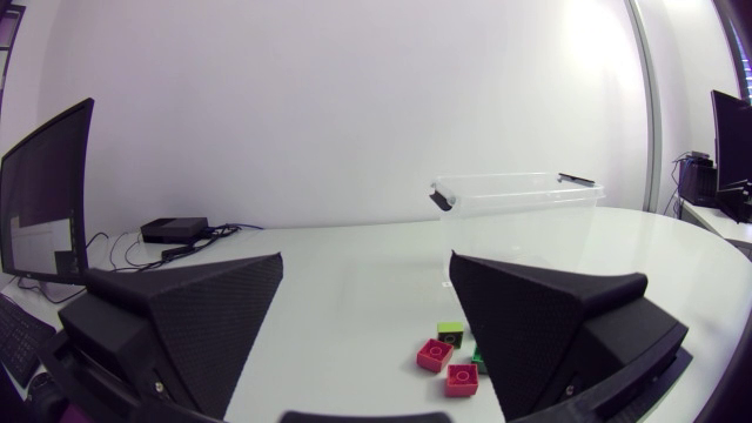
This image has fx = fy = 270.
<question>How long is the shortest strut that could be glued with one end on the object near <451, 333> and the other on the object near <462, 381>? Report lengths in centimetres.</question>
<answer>5.0</answer>
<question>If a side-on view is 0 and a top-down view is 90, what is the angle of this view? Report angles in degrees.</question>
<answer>15</answer>
